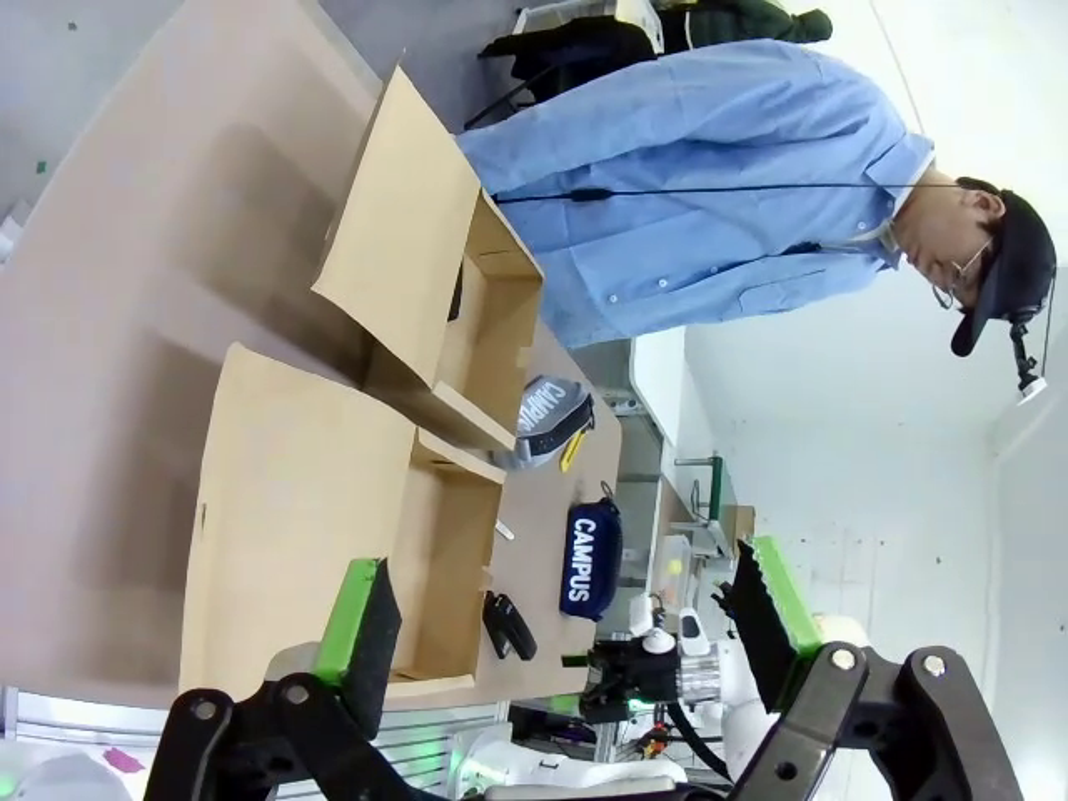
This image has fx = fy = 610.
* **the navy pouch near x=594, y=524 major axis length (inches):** 8.6
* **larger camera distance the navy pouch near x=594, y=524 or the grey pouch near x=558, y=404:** navy pouch
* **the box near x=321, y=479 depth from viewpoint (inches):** 16.7
